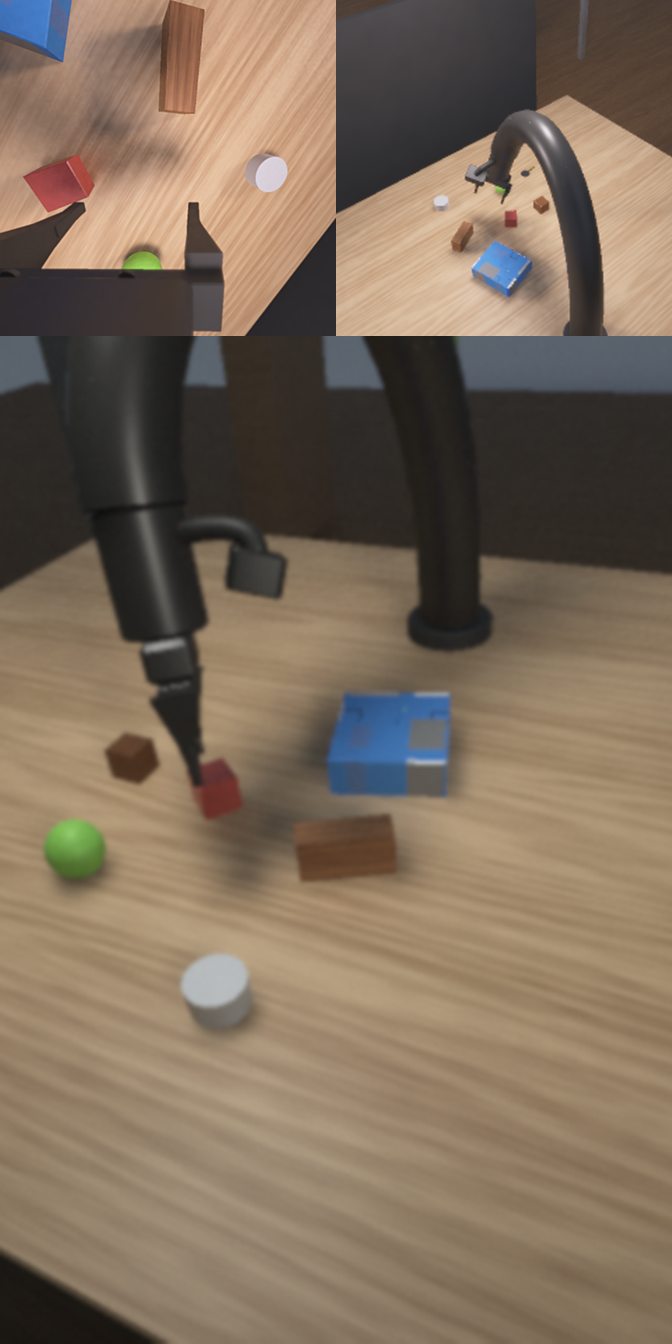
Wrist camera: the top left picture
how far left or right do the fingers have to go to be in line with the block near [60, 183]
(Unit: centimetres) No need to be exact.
left: 6 centimetres
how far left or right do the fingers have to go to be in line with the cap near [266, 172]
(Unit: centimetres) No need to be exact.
right: 11 centimetres
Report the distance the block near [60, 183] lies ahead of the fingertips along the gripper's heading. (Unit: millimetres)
27 millimetres
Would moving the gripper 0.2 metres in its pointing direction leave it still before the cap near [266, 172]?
no
